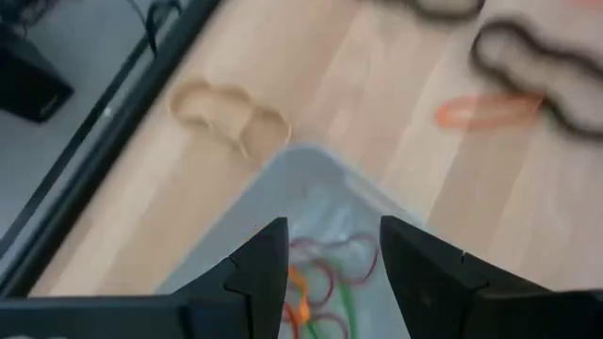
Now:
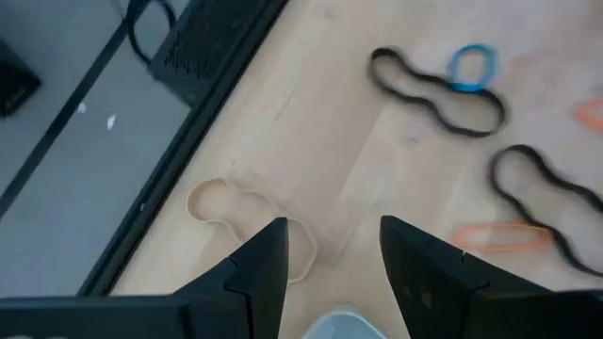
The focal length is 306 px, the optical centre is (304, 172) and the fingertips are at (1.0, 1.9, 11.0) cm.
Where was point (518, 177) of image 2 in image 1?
[504, 53]
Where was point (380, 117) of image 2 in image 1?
[357, 15]
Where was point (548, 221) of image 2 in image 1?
[538, 90]
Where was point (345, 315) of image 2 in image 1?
[304, 149]
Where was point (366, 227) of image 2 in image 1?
[343, 114]
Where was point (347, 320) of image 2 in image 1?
[306, 153]
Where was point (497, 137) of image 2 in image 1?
[480, 18]
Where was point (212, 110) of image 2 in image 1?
[202, 12]
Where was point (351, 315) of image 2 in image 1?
[311, 148]
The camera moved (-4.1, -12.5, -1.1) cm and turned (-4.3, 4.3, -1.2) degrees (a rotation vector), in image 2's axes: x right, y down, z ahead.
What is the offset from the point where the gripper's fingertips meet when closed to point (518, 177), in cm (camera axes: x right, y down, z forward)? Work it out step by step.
Match in image 1: (504, 53)
Lens distortion: small
Corrected for the turn = (504, 53) rotated by (4.3, -4.3, 1.2) degrees = (481, 36)
Shift in y = 36 − 177 = -141 px
Pixels from centre = 36 − 172 = -136 px
Depth = (focal length × move down − pixels from centre × move ahead) / shift = (306 × (-12.5) − (-136) × (-1.1)) / (-141) = (-3825 − 149.6) / (-141) = -3974.6 / (-141) = 28.2 cm
Right of the camera ≈ 20.0 cm
Down from the camera ≈ 0.5 cm
Offset = (right, down, depth) − fingertips = (20.0, 0.5, 28.2) − (1.0, 1.9, 11.0) = (19.0, -1.4, 17.2) cm
If I closed now, would that point be between the fingertips? no
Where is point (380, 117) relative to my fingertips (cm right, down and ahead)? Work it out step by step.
Match in image 1: (357, 15)
Lens distortion: small
Corrected for the turn = (357, 15) rotated by (4.3, -4.3, 1.2) degrees = (339, -12)
Shift in y = -12 − 117 = -129 px
Pixels from centre = -12 − 172 = -184 px
Depth = (focal length × move down − pixels from centre × move ahead) / shift = (306 × (-12.5) − (-184) × (-1.1)) / (-129) = (-3825 − 202.4) / (-129) = -4027.4 / (-129) = 31.2 cm
Right of the camera = (x − centre x) × depth / focal length = (380 − 304) × 31.2 / 306 = 7.7 cm
Down from the camera = (y − centre y) × depth / focal length = (117 − 172) × 31.2 / 306 = -5.6 cm
Offset = (right, down, depth) − fingertips = (7.7, -5.6, 31.2) − (1.0, 1.9, 11.0) = (6.7, -7.5, 20.2) cm
If I closed now, would that point be between the fingertips? no
